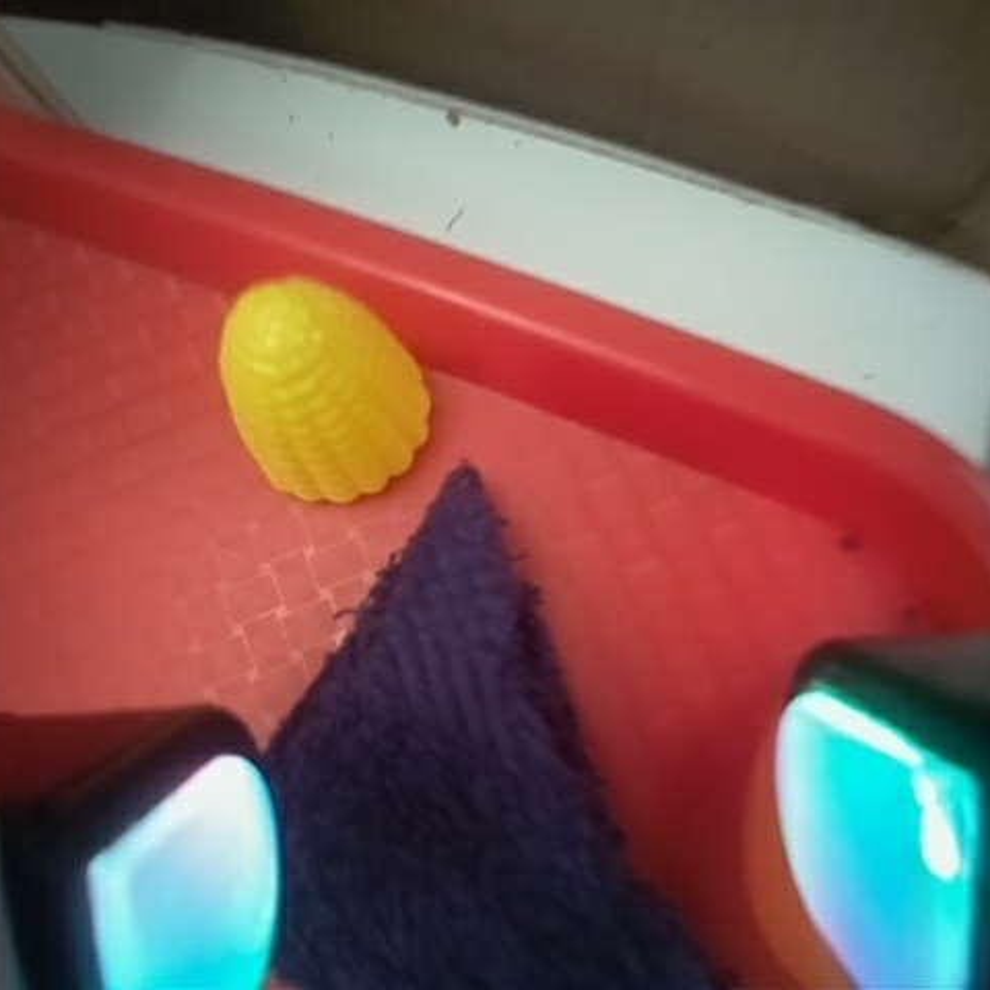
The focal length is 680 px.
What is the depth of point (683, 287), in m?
0.14
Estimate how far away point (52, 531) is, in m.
0.12
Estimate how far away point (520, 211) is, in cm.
14.1
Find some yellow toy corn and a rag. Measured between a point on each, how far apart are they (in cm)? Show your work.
Yellow toy corn: pixel (322, 392), depth: about 9.4 cm
Rag: pixel (448, 784), depth: about 10.0 cm
Gap in the image plane: about 5.9 cm
Depth gap = 10.0 - 9.4 = 0.6 cm
Total distance = sqrt(gap in the image plane^2 + depth gap^2) = sqrt(5.9^2 + 0.6^2) = 5.9 cm
